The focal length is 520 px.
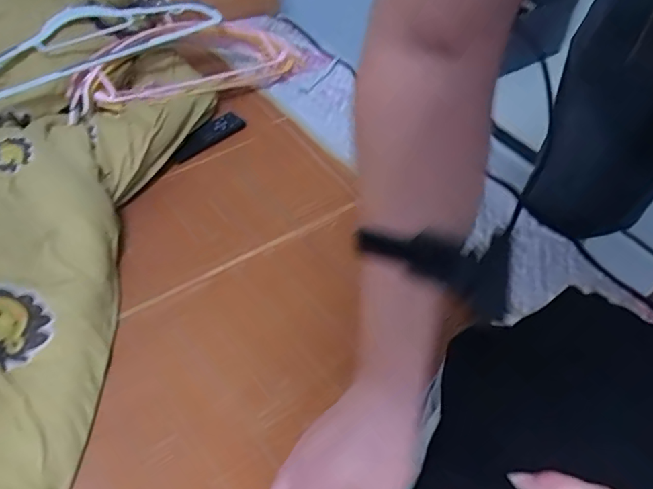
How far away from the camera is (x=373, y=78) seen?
36.0 cm

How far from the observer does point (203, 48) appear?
975 mm

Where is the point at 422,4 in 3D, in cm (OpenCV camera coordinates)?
(6.1, -15.2, 33.3)

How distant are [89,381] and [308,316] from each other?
0.26 m

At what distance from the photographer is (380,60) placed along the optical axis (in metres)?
0.36

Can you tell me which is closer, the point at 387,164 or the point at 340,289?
the point at 387,164

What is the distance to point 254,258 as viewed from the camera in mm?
710

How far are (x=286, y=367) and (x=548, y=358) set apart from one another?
278mm

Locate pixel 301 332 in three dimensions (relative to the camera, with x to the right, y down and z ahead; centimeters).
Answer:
(-3.0, 10.8, 63.5)

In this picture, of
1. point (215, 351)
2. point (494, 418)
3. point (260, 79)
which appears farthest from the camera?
point (260, 79)

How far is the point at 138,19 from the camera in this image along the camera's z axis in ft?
2.93

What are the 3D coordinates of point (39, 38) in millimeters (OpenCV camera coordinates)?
(-447, -321, 789)

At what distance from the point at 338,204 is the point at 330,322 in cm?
21.3

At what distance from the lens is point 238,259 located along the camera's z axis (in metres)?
0.71

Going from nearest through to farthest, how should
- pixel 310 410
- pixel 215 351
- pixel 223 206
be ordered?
pixel 310 410 < pixel 215 351 < pixel 223 206

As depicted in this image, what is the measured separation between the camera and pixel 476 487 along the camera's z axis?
45.1 centimetres

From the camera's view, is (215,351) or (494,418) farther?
(215,351)

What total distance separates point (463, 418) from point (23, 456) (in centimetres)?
41.7

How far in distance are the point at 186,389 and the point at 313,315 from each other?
0.17 m

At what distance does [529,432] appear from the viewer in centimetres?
47.8

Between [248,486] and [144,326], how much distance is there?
9.15 inches

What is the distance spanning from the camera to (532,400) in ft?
1.61

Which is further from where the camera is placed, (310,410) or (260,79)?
(260,79)
